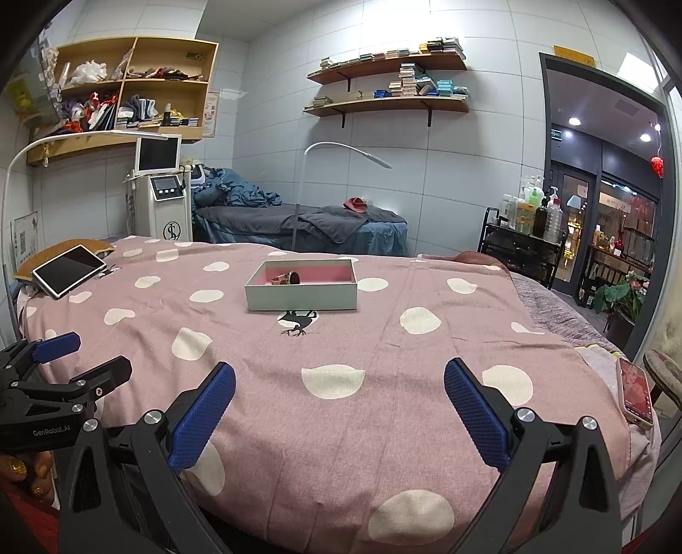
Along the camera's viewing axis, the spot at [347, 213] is 121 cm out.
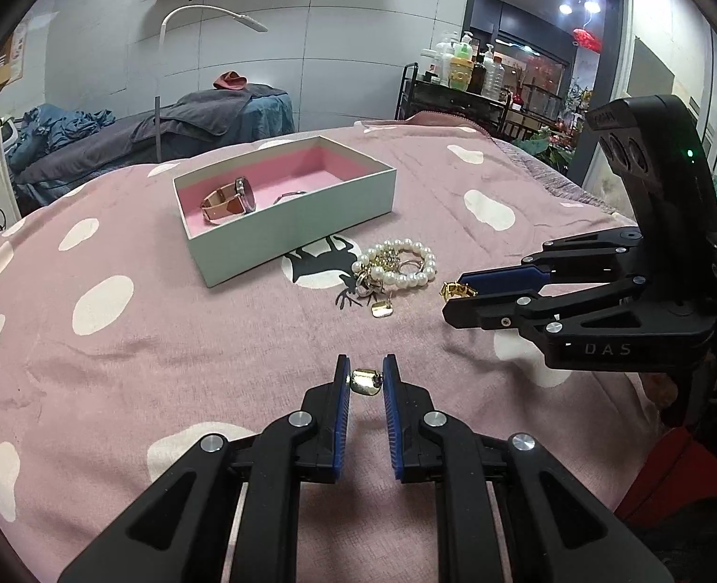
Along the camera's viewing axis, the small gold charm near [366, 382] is 11 cm out.
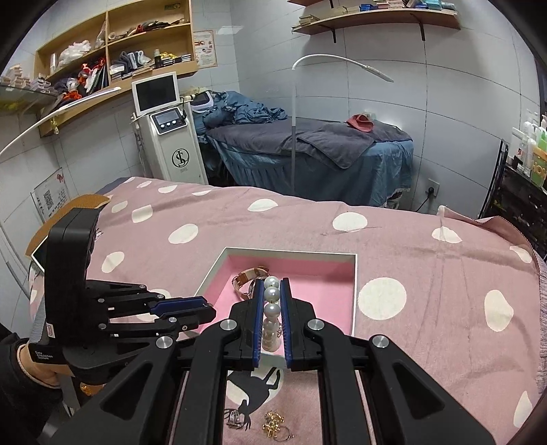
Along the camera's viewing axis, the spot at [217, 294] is 30 cm out.
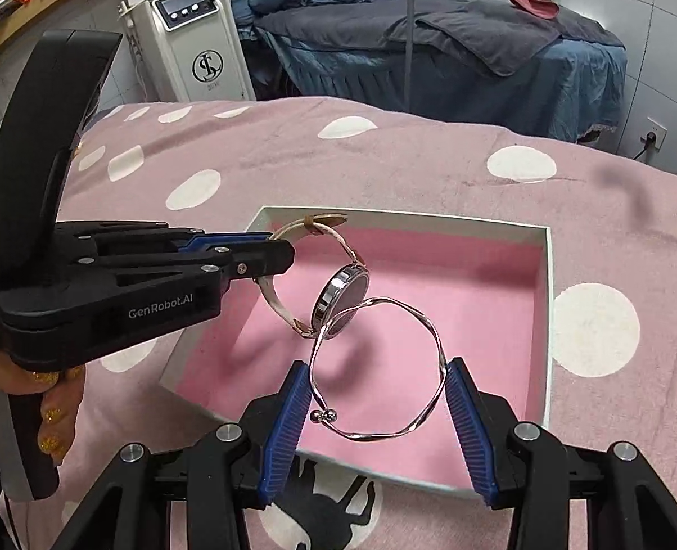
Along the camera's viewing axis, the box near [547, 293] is 15 cm out.
